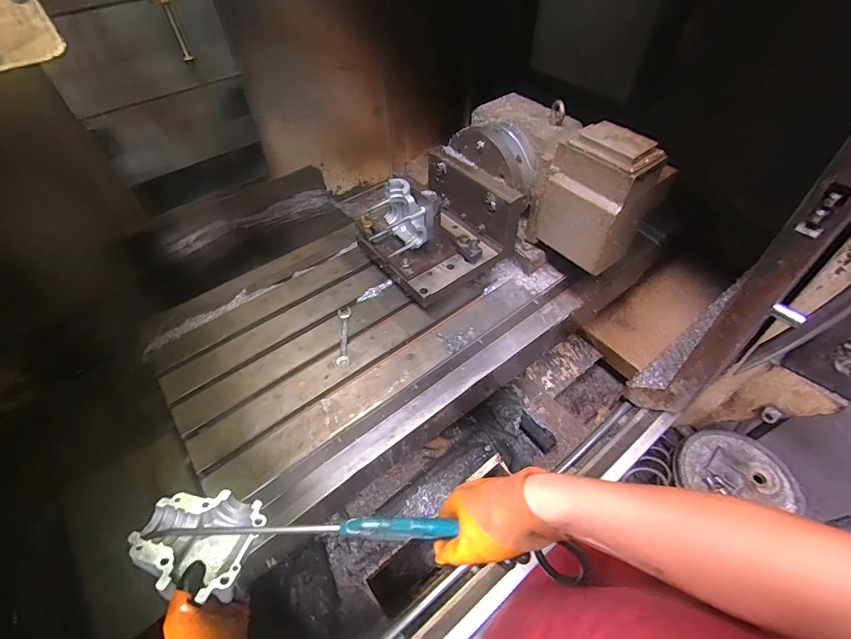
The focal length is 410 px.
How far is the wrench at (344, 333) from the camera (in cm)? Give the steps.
Opposite edges: (345, 307), (343, 367)
True size parallel to the image plane ≈ 15.3 cm
Size in the image = √((345 − 343)² + (367 − 307)²) = 60 px
Depth = focal length × true size ÷ size in the image = 410 × 15.3 ÷ 60 = 104.5 cm
